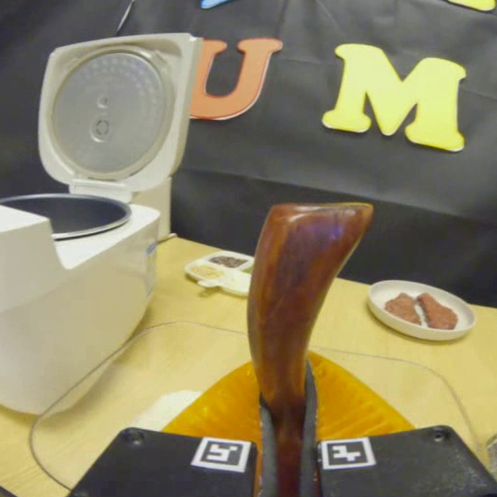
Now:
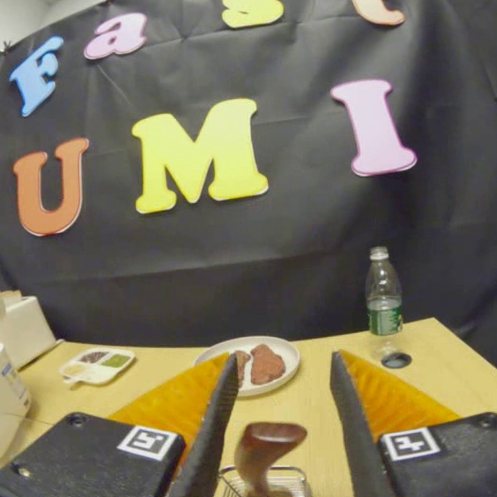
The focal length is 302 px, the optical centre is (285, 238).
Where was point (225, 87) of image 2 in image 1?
[437, 47]
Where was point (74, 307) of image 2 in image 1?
[203, 203]
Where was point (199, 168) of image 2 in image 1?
[401, 106]
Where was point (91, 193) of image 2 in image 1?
[272, 92]
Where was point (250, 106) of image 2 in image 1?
[459, 71]
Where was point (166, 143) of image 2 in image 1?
[371, 73]
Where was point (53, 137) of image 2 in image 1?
[237, 32]
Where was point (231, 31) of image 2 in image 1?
[446, 3]
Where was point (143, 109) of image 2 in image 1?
[351, 36]
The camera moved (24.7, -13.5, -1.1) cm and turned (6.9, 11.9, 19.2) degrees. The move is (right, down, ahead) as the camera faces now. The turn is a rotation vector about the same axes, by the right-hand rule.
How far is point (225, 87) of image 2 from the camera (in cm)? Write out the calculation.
In image 1: (437, 47)
Lens distortion: too large to triangulate
Estimated depth: about 72.3 cm
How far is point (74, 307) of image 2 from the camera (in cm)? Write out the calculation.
In image 1: (203, 203)
Lens distortion: too large to triangulate
Estimated depth: about 69.4 cm
